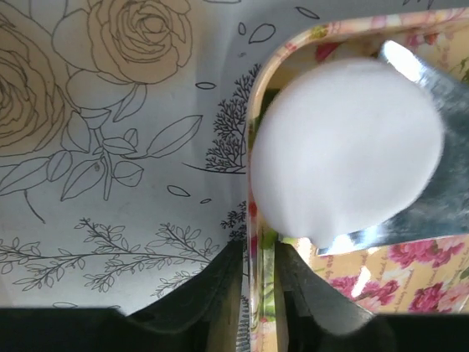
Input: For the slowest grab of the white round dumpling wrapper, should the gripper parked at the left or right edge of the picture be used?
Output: Left.
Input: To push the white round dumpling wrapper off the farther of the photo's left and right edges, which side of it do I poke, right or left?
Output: Right.
